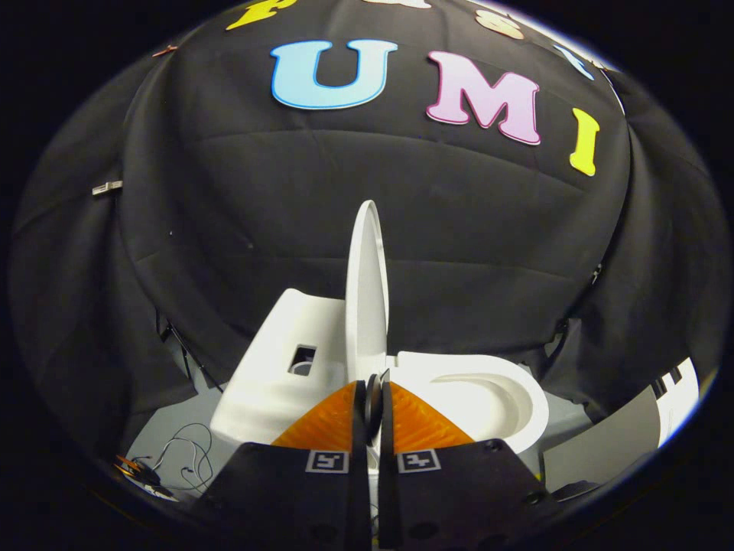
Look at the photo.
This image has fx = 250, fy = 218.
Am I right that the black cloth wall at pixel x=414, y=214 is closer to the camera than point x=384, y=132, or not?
Nope

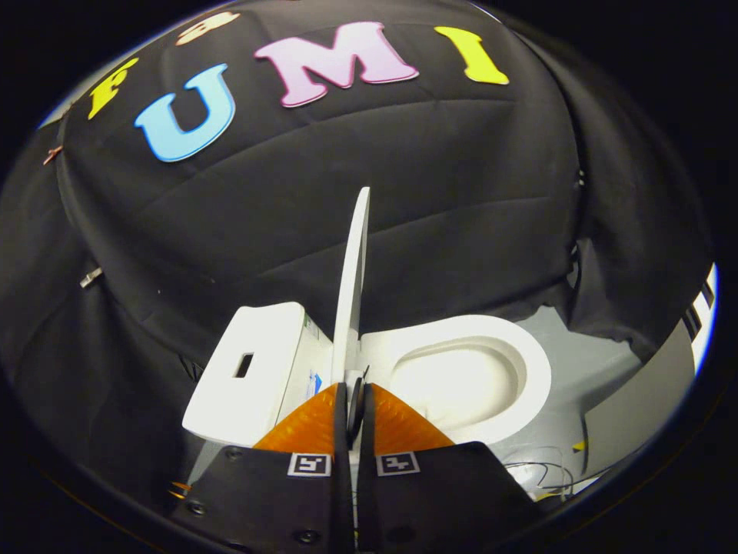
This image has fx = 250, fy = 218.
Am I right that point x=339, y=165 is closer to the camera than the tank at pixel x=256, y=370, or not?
Nope

